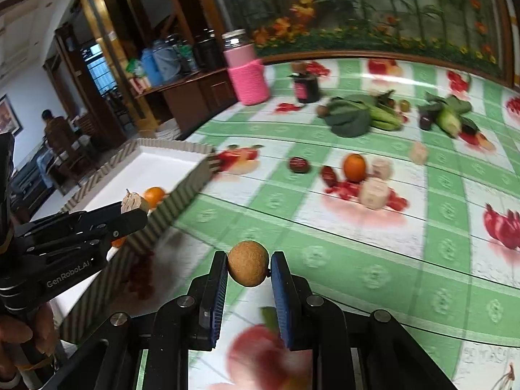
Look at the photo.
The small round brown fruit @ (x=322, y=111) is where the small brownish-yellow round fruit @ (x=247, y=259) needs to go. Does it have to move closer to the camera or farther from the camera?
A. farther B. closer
A
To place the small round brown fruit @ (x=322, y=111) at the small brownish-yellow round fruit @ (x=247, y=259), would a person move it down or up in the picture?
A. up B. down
B
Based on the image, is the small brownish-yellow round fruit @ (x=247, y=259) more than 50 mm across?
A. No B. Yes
A
